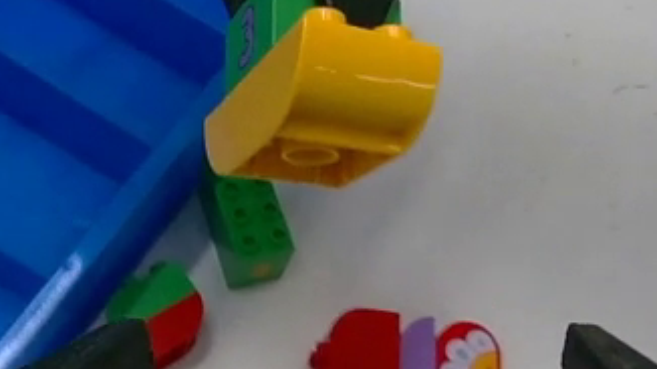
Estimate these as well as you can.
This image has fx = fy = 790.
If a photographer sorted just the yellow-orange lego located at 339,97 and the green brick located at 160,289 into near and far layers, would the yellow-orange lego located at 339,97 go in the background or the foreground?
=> the foreground
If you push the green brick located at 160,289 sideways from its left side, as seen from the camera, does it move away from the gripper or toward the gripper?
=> toward the gripper
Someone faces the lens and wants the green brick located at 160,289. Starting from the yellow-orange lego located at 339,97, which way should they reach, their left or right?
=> right
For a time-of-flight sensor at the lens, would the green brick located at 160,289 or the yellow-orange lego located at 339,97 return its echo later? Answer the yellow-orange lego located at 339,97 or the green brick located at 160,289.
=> the green brick
